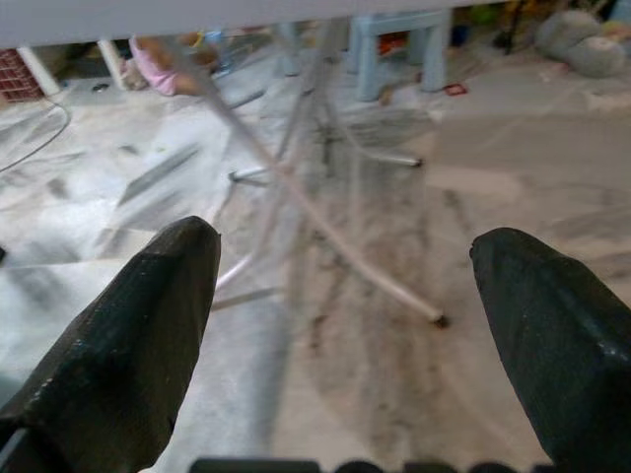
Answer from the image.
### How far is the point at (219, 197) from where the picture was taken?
Estimated at 49.8 in.

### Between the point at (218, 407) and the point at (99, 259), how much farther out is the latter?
Around 12.3 in, I think.

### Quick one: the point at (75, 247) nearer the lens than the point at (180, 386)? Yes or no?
No.

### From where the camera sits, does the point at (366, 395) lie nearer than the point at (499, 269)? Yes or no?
No.

